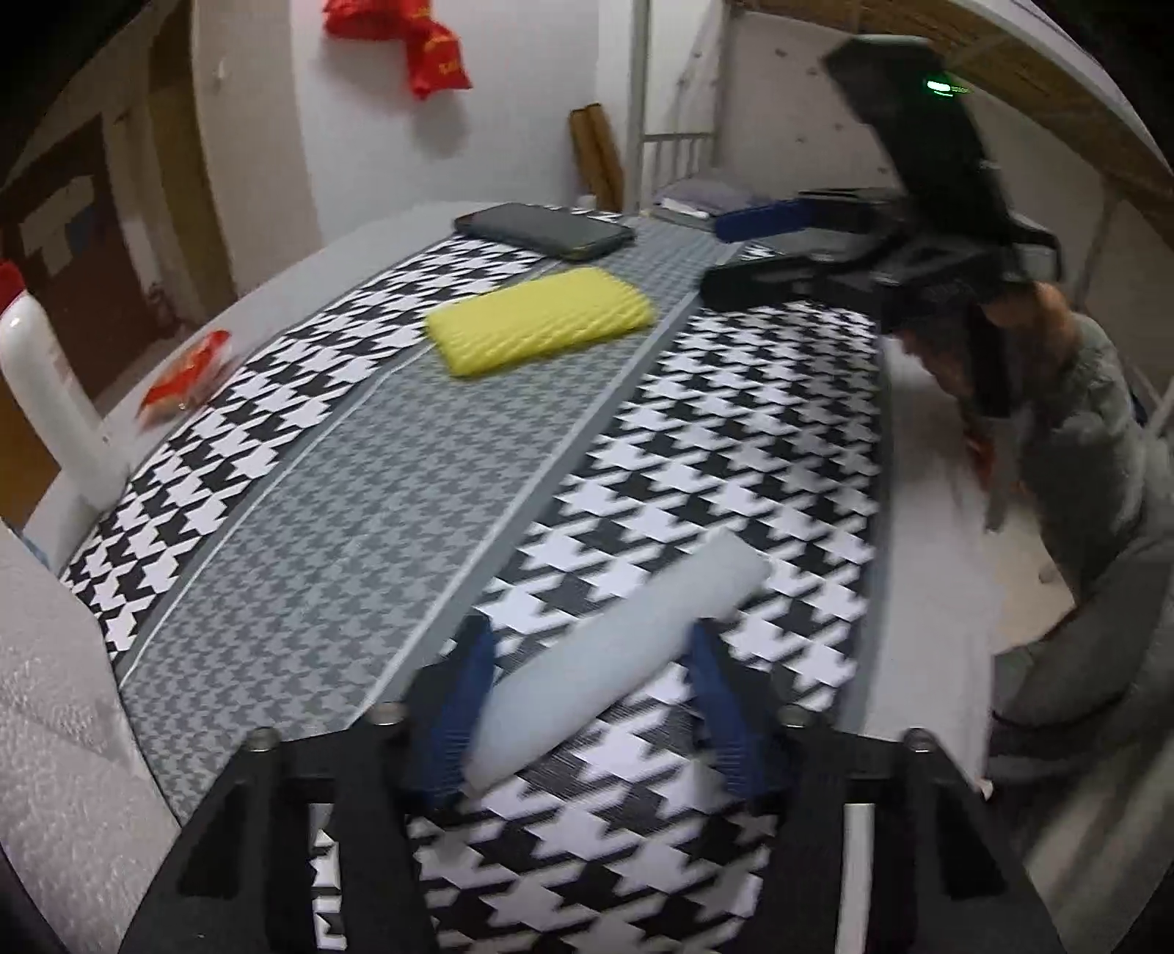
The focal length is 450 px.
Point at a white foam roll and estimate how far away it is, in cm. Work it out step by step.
Pixel: (617, 650)
Edge pixels: (584, 623), (631, 692)
Size in pixels = √((631 − 584)² + (692 − 623)²) = 83 px
Actual size ≈ 2.3 cm
Distance = focal length × actual size ÷ size in pixels = 450 × 2.3 ÷ 83 = 12.5 cm
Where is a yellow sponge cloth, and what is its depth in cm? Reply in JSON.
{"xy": [580, 306], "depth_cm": 22.4}
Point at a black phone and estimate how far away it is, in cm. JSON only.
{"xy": [544, 230], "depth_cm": 31.3}
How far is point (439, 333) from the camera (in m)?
0.210
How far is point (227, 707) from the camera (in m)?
0.104
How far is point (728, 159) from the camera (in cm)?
157.4
